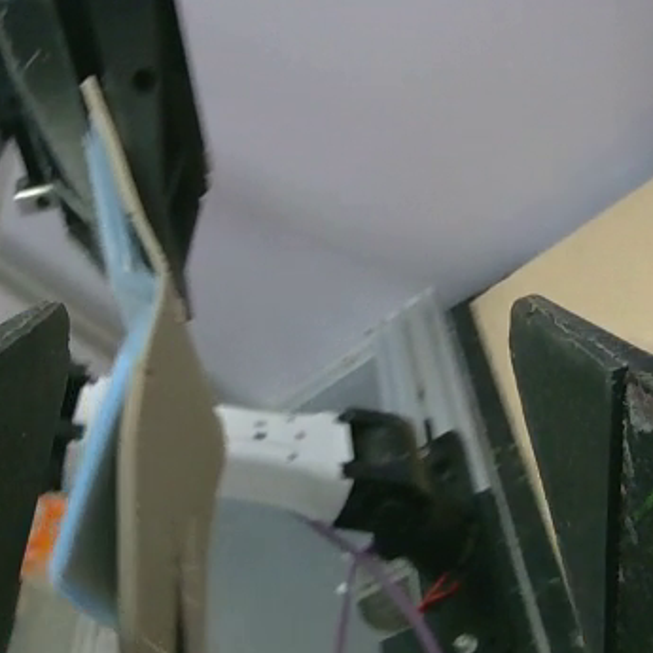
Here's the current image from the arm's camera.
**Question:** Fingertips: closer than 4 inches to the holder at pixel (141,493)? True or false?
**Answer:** true

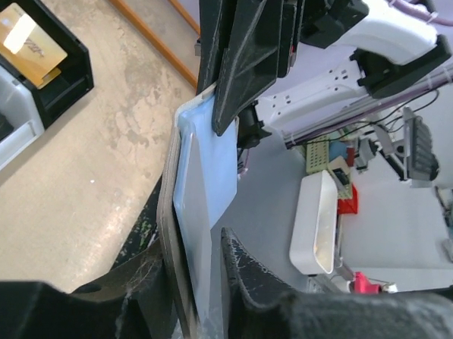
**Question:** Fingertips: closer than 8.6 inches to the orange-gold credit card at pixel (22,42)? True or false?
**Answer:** false

